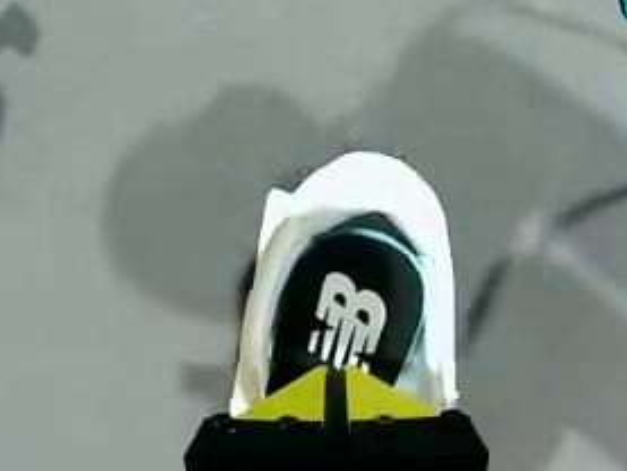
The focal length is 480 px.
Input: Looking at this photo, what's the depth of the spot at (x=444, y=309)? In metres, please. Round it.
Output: 0.18 m
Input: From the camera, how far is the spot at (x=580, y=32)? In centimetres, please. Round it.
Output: 28 cm
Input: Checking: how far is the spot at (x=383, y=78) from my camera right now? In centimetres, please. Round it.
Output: 27 cm
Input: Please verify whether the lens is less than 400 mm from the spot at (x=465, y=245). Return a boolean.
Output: True
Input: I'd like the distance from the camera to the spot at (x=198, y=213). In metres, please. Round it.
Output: 0.26 m
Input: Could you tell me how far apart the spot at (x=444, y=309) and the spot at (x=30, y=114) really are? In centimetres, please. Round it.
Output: 27 cm
